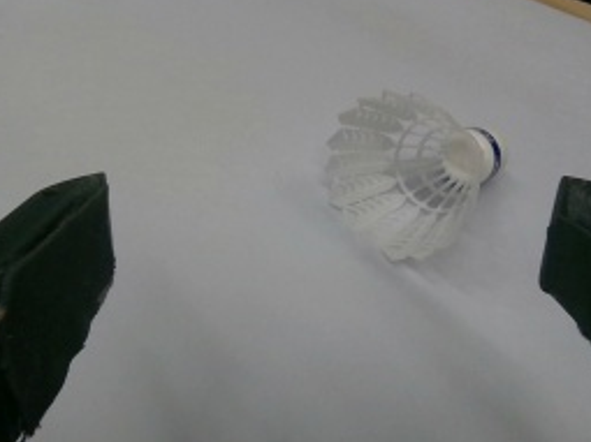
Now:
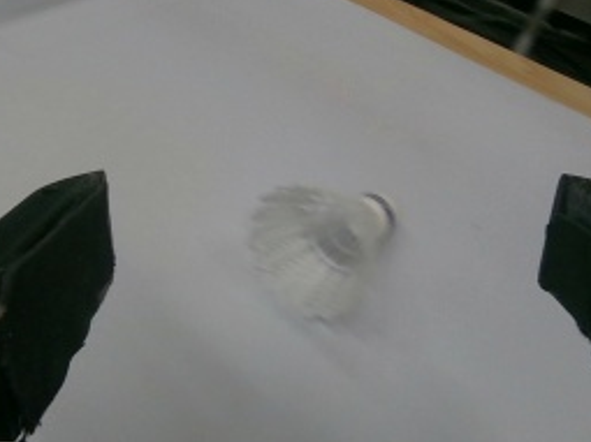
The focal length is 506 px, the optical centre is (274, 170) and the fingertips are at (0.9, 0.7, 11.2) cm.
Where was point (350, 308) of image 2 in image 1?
[446, 251]
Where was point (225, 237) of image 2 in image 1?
[298, 173]
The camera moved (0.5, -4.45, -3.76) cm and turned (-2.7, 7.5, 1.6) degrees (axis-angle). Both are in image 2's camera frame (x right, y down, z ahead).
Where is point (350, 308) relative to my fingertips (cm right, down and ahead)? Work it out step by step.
Same point in image 1: (446, 251)
Lens distortion: small
With the camera's turn undone = (446, 251) rotated by (2.7, -7.5, -1.6) degrees = (376, 221)
Disparity in y = 221 - 308 = -87 px
Pixels from centre = 221 - 170 = 51 px
Depth = (focal length · move down - pixels from centre · move ahead) / disparity = (506 · (-4.45) - 51 · (-3.76)) / (-87) = (-2251.7 - (-191.76)) / (-87) = -2059.94 / (-87) = 23.7 cm
Right of the camera = (x - centre x) · depth / focal length = (350 - 274) · 23.7 / 506 = 3.6 cm
Down from the camera = (y - centre y) · depth / focal length = (308 - 170) · 23.7 / 506 = 6.5 cm
Offset = (right, down, depth) - fingertips = (3.6, 6.5, 23.7) - (0.9, 0.7, 11.2) = (2.7, 5.8, 12.5) cm
Between the fingers? no
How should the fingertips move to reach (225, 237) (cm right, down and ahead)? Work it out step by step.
Same point in image 1: (298, 173)
Lens distortion: small
With the camera's turn undone = (298, 173) rotated by (2.7, -7.5, -1.6) degrees = (231, 149)
Disparity in y = 149 - 237 = -88 px
Pixels from centre = 149 - 170 = -21 px
Depth = (focal length · move down - pixels from centre · move ahead) / disparity = (506 · (-4.45) - (-21) · (-3.76)) / (-88) = (-2251.7 - 78.96) / (-88) = -2330.66 / (-88) = 26.5 cm
Right of the camera = (x - centre x) · depth / focal length = (225 - 274) · 26.5 / 506 = -2.6 cm
Down from the camera = (y - centre y) · depth / focal length = (237 - 170) · 26.5 / 506 = 3.5 cm
Offset = (right, down, depth) - fingertips = (-2.6, 3.5, 26.5) - (0.9, 0.7, 11.2) = (-3.5, 2.8, 15.3) cm
Between the fingers? no
